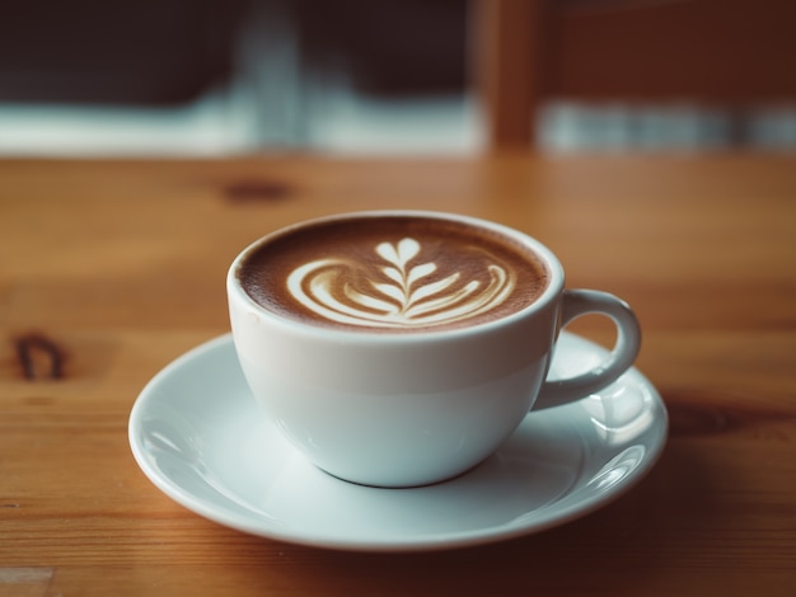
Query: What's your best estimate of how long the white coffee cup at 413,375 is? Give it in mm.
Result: Around 110 millimeters, longest side.
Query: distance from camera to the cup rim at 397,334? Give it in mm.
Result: The camera is 417 millimeters from the cup rim at 397,334.
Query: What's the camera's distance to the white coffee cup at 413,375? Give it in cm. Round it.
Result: The white coffee cup at 413,375 sits about 41 centimeters away.
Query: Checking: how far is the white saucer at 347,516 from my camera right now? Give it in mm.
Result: About 422 millimeters from the camera.
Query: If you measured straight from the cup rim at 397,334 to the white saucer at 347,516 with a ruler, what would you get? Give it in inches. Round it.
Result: Around 2 inches, point to point.
